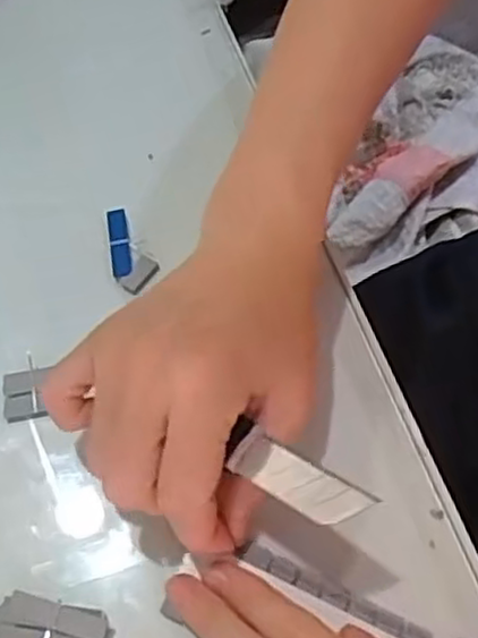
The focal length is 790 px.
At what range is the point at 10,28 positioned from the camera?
0.46 metres

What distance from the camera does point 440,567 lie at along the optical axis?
311 millimetres

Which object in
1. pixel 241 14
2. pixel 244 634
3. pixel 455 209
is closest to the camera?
pixel 244 634

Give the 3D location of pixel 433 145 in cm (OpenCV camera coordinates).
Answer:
(22.2, -20.0, 92.3)

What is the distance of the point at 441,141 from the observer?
0.93 metres

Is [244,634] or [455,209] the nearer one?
[244,634]

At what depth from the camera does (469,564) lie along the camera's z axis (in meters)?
0.31

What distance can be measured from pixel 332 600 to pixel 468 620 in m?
0.05

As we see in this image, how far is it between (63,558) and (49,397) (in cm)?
6.6

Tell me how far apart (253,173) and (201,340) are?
0.10m

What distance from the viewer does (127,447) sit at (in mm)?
280

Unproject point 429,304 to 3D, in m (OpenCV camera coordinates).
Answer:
(0.121, -0.010, 0.514)

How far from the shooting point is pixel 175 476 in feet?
0.88

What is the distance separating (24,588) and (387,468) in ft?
0.51

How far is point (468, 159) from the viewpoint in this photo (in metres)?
0.94

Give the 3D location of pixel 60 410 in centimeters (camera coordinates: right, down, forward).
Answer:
(-6.9, 3.5, 29.9)

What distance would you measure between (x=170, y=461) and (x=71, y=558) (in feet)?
0.25

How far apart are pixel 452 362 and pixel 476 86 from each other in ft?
2.00

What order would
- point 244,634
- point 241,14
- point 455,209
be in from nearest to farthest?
point 244,634
point 455,209
point 241,14

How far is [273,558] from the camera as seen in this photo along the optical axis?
1.018 ft

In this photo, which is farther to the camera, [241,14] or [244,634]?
[241,14]

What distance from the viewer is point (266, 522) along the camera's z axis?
1.039 feet
